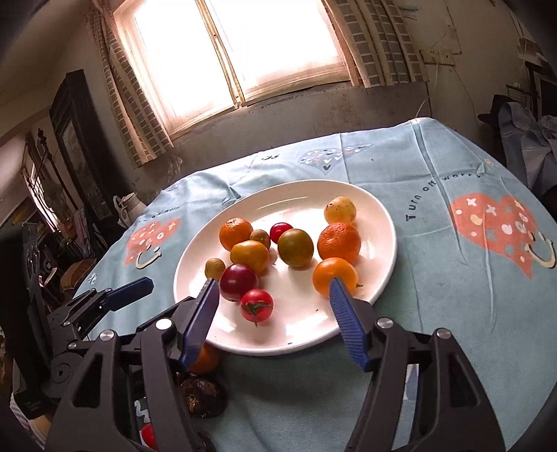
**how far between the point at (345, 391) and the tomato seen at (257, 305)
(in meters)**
0.100 metres.

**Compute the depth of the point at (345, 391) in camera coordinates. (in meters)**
0.117 metres.

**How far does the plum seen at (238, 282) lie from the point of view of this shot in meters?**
0.191 metres.

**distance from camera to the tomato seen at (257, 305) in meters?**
0.165 metres.

